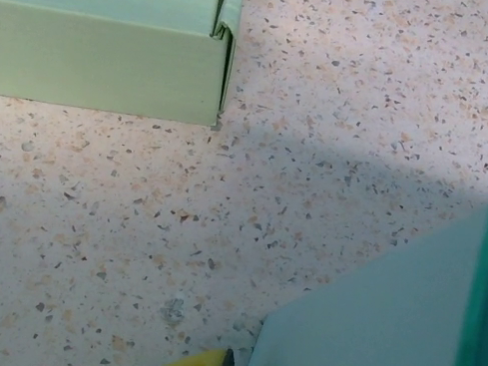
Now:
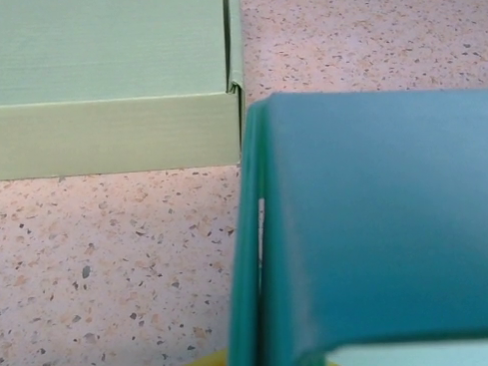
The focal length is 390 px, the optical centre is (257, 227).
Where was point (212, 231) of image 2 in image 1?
[161, 212]
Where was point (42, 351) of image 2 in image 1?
out of view
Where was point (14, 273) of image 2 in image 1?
out of view
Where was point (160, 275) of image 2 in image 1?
[84, 259]
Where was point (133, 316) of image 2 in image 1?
[40, 307]
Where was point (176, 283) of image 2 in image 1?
[102, 273]
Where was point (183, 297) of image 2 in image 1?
[107, 294]
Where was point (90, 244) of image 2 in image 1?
[1, 198]
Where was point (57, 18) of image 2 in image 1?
out of view
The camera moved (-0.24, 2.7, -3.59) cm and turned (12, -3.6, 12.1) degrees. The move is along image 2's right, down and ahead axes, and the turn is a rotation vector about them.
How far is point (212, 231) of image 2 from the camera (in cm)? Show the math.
In image 1: (161, 212)
Lens distortion: small
Corrected for the turn = (161, 212) rotated by (-12, 3.6, -12.1) degrees = (193, 312)
Shift in y = 312 - 231 = 81 px
Pixels from centre = 312 - 227 = 85 px
Depth = (focal length * move down - pixels from centre * move ahead) / shift = (390 * 2.7 - 85 * (-3.59)) / 81 = (1053 - (-305.15)) / 81 = 1358.15 / 81 = 16.8 cm
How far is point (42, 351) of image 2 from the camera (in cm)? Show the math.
In image 1: out of view, so can't triangulate
Depth ≈ 14.1 cm
